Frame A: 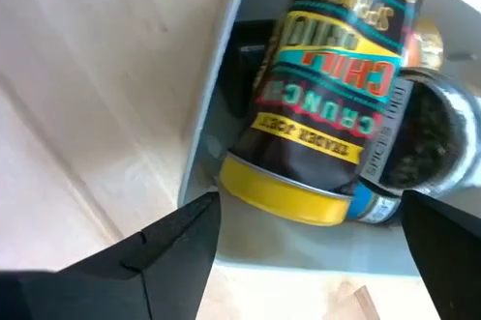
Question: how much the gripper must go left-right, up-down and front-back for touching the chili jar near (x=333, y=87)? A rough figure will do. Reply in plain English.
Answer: I can touch the chili jar near (x=333, y=87) with my fingertips by moving 7 mm to the right, 39 mm up and 10 mm forward.

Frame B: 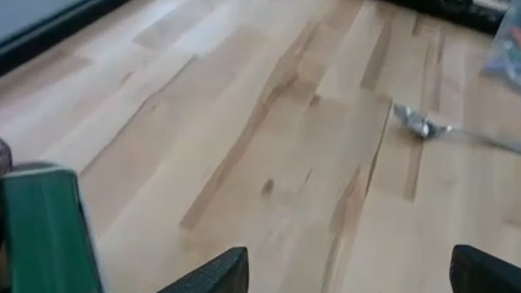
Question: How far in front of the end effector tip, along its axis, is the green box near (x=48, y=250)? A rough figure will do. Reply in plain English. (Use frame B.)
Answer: The approach-axis offset between the TCP and the green box near (x=48, y=250) is 38 mm.

